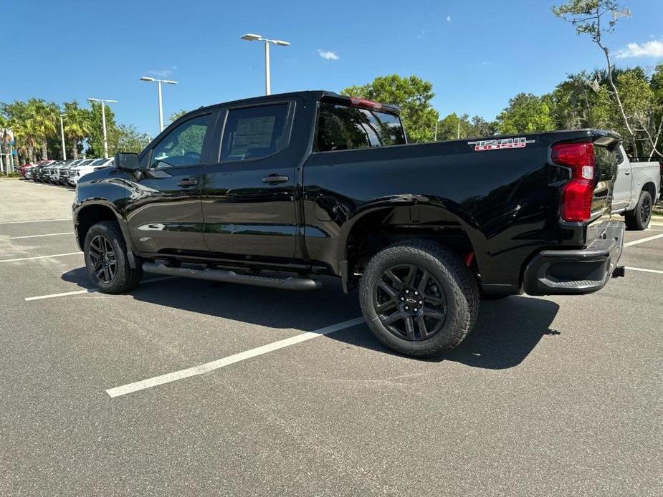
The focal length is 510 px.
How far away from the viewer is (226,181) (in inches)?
180

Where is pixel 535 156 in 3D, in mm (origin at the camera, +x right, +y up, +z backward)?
(1248, 563, -3141)

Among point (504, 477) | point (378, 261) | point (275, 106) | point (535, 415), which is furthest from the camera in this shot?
point (275, 106)

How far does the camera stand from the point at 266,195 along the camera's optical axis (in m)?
4.31

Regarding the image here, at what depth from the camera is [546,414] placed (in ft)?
9.57

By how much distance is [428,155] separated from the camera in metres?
3.50

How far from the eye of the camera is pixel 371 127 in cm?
498

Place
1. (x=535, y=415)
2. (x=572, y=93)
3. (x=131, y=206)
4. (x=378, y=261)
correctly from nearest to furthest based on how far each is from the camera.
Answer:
(x=535, y=415), (x=378, y=261), (x=131, y=206), (x=572, y=93)

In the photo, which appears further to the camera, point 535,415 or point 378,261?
point 378,261

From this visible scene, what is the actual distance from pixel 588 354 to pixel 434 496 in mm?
2169

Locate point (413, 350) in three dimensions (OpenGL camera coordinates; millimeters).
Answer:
(593, -741, -3730)

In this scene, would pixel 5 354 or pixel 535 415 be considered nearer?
pixel 535 415

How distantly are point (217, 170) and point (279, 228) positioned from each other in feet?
2.86

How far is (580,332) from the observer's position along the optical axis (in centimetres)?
432

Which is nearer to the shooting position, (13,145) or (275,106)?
(275,106)

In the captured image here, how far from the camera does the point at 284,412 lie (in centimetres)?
298

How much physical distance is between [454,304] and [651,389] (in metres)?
1.29

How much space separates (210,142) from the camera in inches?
191

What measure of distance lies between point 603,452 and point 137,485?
2.22 meters

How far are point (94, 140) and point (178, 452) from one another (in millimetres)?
70949

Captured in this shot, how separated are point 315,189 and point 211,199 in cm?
116

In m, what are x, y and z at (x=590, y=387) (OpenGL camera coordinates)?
(1.63, -0.88, -3.25)

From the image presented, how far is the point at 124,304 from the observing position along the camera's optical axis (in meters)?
5.46
